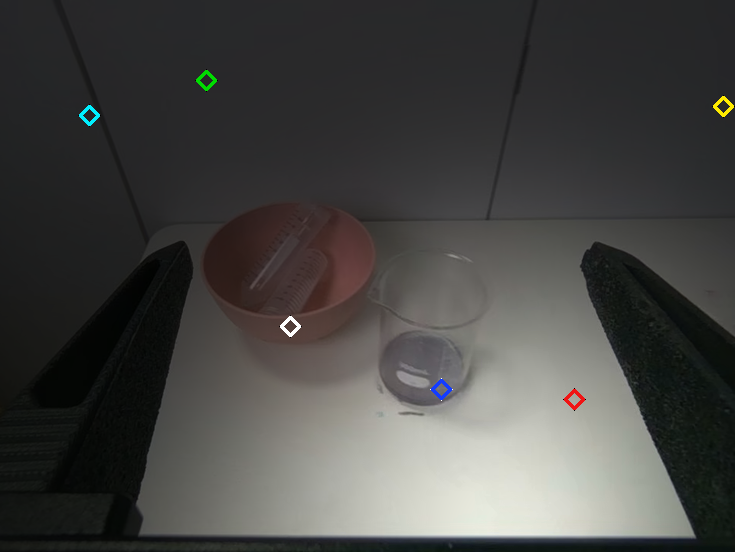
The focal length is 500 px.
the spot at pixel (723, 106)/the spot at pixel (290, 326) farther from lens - the spot at pixel (723, 106)
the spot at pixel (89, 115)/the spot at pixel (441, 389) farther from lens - the spot at pixel (89, 115)
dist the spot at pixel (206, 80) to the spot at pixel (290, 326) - 24.4 centimetres
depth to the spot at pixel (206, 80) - 44.9 centimetres
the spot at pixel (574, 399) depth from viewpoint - 41.6 centimetres
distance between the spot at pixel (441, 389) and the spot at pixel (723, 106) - 40.1 centimetres
